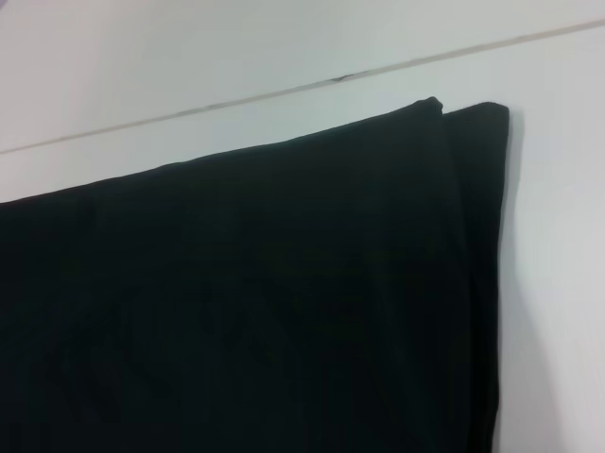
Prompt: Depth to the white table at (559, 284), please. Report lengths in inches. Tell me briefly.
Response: Looking through the camera, the white table at (559, 284) is about 9.6 in away.

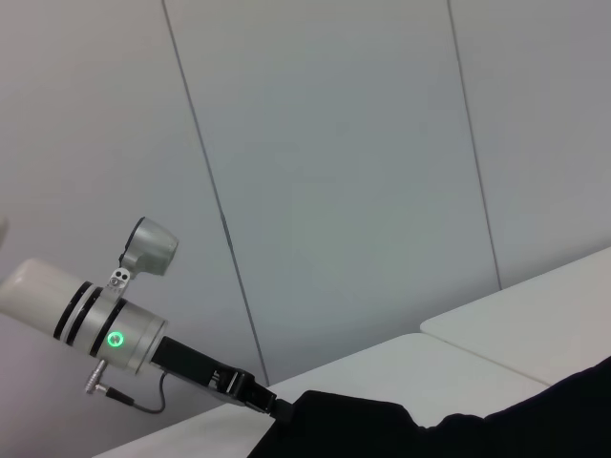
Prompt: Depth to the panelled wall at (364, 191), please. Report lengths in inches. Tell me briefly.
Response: Looking through the camera, the panelled wall at (364, 191) is about 33.0 in away.

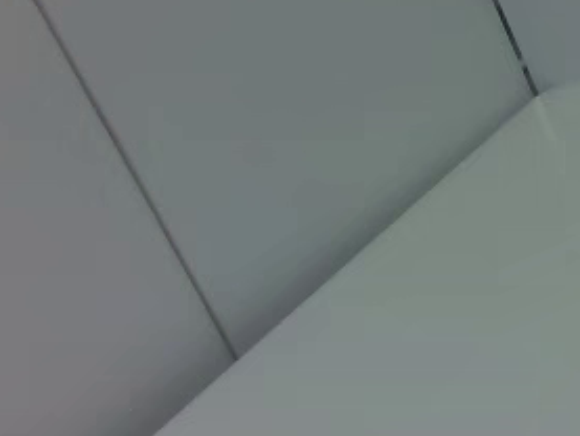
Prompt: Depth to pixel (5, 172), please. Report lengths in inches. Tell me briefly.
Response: Looking through the camera, pixel (5, 172) is about 33.7 in away.

